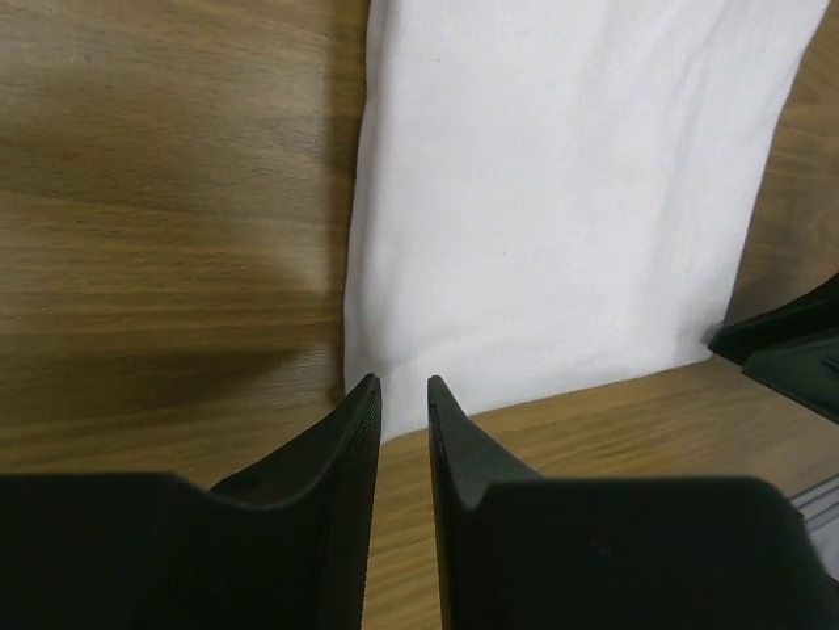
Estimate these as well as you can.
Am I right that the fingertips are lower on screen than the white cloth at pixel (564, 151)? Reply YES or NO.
YES.
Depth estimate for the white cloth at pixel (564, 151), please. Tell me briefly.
The white cloth at pixel (564, 151) lies at roughly 183 mm from the camera.
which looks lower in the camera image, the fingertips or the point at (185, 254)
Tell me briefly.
In the camera image, the fingertips appear lower than the point at (185, 254).
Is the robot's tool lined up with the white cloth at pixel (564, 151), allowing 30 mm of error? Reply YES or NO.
NO.
